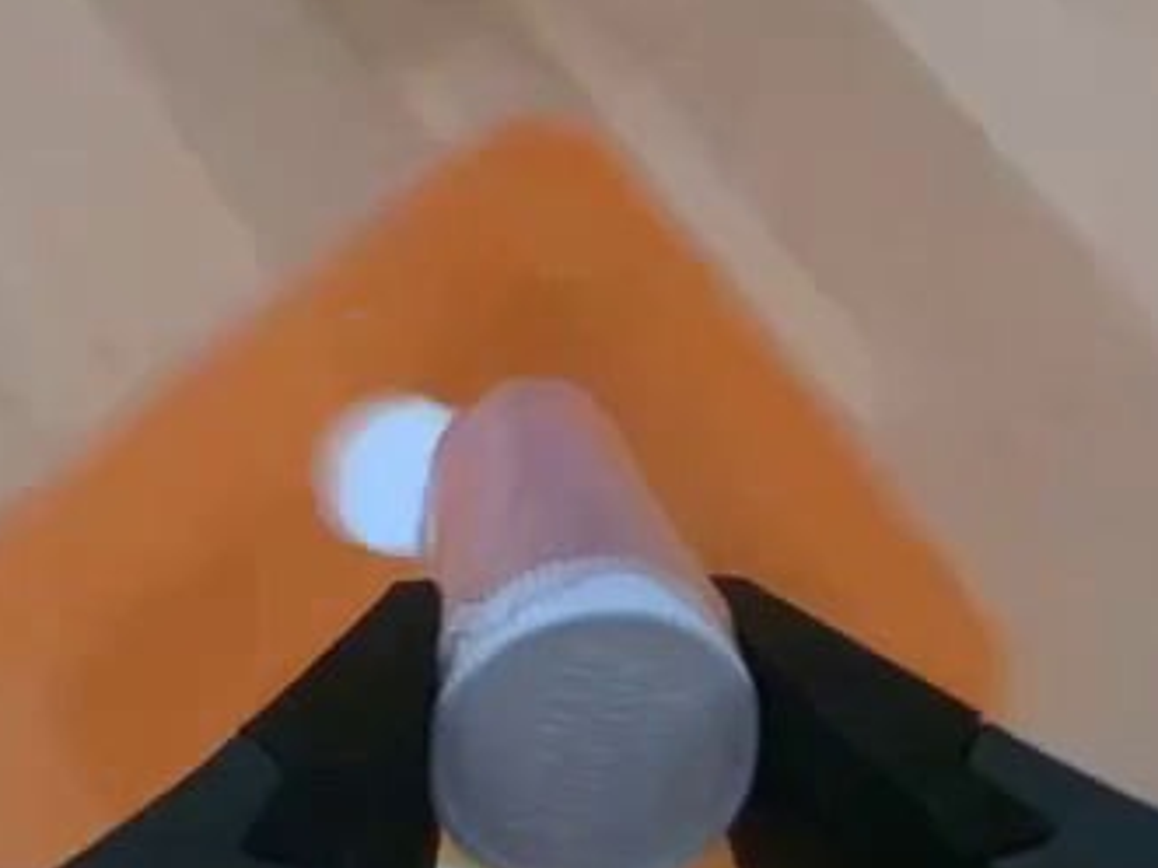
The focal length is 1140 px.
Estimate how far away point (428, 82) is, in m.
0.269
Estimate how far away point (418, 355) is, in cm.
26.3
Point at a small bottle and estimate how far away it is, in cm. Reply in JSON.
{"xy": [572, 638], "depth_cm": 8.5}
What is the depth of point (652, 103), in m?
0.258
